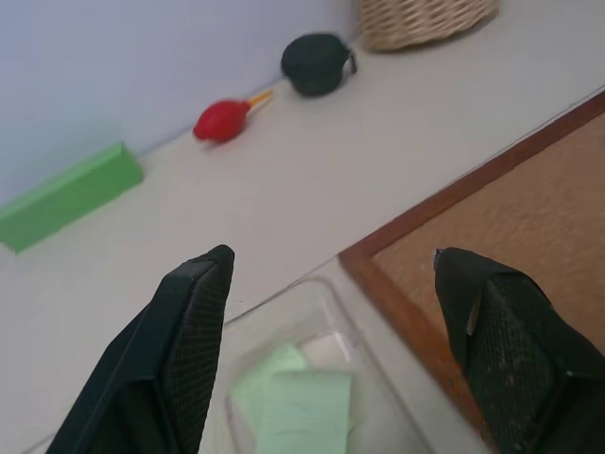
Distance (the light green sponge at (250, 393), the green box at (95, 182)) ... 376 mm
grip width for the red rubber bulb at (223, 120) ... 62 mm
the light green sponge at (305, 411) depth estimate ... 211 mm
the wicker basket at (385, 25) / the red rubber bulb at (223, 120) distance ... 262 mm
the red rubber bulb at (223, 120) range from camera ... 472 mm
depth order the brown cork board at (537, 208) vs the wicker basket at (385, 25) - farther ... The wicker basket
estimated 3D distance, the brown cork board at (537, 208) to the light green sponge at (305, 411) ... 201 mm
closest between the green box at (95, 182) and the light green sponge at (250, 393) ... The light green sponge
